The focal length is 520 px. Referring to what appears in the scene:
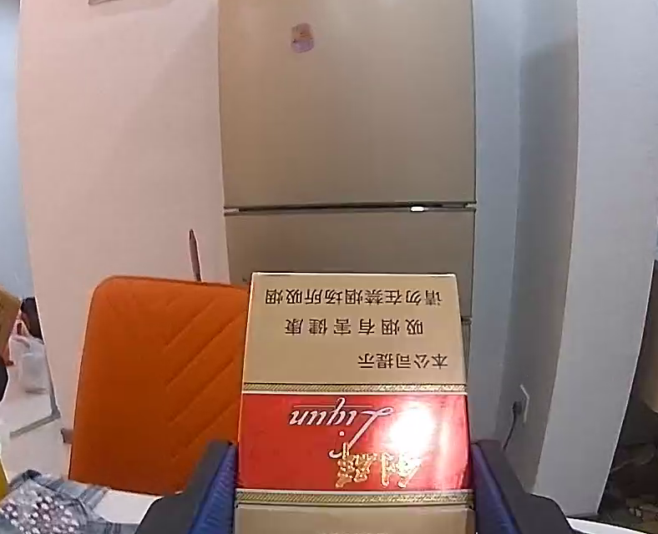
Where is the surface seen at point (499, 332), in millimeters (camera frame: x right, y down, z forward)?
(568, 213, 1631)

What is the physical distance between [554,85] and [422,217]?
21.29 inches

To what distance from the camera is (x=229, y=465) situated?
0.105 m

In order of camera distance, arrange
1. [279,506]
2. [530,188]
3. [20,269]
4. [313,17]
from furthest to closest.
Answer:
[20,269] → [530,188] → [313,17] → [279,506]

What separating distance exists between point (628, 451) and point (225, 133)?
1.748m

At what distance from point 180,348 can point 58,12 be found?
146.7 cm

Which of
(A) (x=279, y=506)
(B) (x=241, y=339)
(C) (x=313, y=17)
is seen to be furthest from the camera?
(C) (x=313, y=17)

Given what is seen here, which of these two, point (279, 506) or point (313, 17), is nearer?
point (279, 506)

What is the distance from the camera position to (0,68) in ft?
8.846

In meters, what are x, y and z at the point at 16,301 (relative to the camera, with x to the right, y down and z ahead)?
(-0.106, 0.009, 0.150)

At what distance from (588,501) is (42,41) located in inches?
92.22

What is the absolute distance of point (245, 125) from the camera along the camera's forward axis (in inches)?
39.97

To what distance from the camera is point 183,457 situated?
0.708 metres

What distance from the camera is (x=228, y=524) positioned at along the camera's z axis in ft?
0.325

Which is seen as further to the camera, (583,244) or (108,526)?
(583,244)

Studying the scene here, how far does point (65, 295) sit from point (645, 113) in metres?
1.897

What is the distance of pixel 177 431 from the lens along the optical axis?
70.8 centimetres

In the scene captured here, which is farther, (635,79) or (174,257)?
(174,257)

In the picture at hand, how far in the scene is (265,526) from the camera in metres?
0.104

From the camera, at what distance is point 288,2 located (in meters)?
0.950

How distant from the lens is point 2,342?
0.477ft

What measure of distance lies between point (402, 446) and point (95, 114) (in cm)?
172.4

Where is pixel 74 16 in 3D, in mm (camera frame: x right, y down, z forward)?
(-874, -880, 1458)
